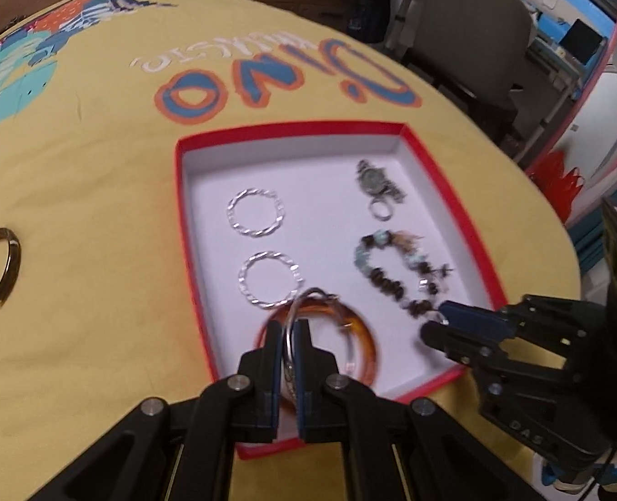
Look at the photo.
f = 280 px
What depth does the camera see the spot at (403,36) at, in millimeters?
approximately 1355 millimeters
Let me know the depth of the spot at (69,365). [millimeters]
approximately 118 millimeters
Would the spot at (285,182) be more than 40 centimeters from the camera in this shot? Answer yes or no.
no
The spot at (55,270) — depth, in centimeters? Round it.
approximately 14 centimeters
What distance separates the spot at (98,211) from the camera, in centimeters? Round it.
approximately 17 centimeters
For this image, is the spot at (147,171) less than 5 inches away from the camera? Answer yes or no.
no
